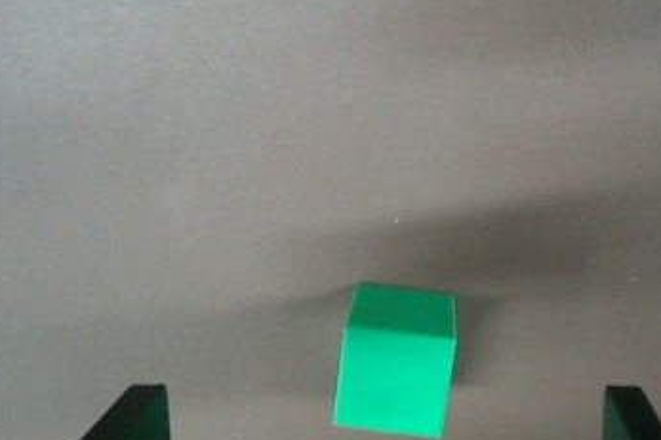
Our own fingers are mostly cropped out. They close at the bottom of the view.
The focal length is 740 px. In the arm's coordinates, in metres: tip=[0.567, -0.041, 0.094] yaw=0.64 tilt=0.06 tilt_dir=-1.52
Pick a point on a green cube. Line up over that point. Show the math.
Green cube: pixel (400, 332)
Spot straight below the gripper: (405, 339)
Gap right in the picture ~ -0.001 m
Gap up in the picture ~ 0.002 m
Picture right, in the arm's axes = (cos(yaw), sin(yaw)) = (cos(0.64), sin(0.64)) = (0.802, 0.597)
Picture up, in the arm's axes = (-sin(yaw), cos(yaw)) = (-0.597, 0.802)
Move = gap right * picture right + gap up * picture up = -0.001 * (0.802, 0.597) + 0.002 * (-0.597, 0.802) = (-0.002, 0.001) m
Goal = tip + move = (0.567, -0.041) + (-0.002, 0.001) = (0.565, -0.040) m
Distance to move = sqrt((-0.002)**2 + 0.001**2) = 0.002 m
Already lined up (within 0.02 m)? 0.002 < 0.02, so yes
